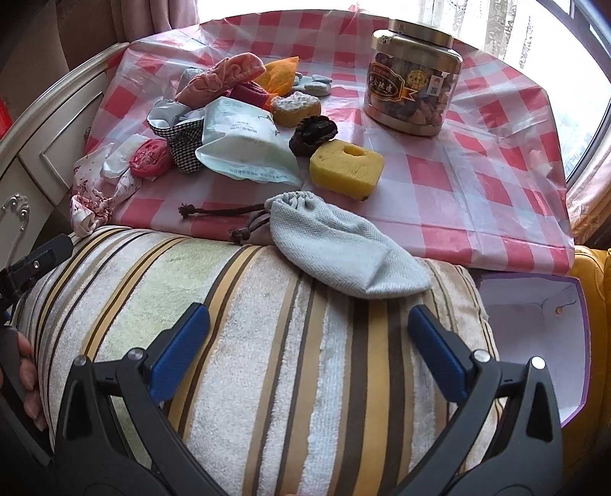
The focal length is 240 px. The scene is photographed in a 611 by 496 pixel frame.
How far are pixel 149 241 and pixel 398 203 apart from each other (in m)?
0.235

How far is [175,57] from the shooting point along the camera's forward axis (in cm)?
33.9

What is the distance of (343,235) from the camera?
14.2 centimetres

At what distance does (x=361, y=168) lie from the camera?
0.207 meters

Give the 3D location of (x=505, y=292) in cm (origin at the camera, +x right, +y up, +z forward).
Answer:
(23.2, -6.4, 19.9)

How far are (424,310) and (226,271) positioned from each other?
0.113 meters

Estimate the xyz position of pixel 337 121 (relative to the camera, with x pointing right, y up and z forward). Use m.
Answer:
(0.042, 0.170, 0.311)

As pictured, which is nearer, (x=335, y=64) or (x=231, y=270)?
(x=231, y=270)

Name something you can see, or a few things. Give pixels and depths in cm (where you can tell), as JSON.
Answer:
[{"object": "red-patterned white cloth bag", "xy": [96, 198]}, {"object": "red checked cloth", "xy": [477, 160], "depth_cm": 28.0}, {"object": "pale green packet", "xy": [244, 149], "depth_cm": 19.4}, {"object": "gold lid", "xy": [421, 33]}, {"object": "yellow sponge", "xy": [346, 168], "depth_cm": 20.7}, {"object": "striped cushion", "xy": [267, 336], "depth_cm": 10.4}]

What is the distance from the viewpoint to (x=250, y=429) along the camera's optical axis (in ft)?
0.224

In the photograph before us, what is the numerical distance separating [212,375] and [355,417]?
0.064 metres

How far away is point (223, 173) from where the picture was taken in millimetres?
177

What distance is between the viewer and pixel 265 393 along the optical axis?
8.2cm

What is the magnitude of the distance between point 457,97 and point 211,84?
504 mm

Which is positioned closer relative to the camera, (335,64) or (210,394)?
(210,394)

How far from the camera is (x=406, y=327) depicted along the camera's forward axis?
0.110 metres

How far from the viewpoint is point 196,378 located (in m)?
0.082

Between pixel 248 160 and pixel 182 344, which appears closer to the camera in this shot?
pixel 182 344
